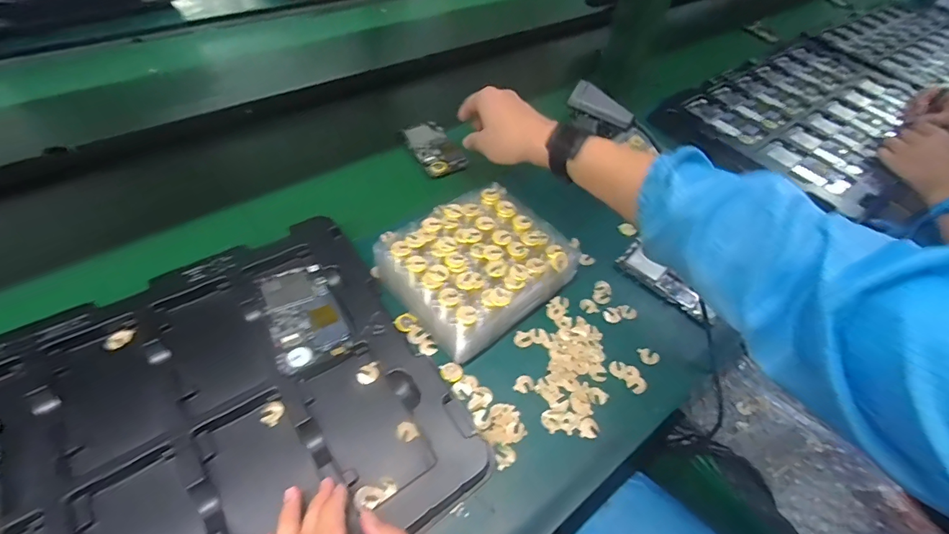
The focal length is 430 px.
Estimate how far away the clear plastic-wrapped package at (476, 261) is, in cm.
46.7
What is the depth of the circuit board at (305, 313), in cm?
42.6
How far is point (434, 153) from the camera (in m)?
0.628
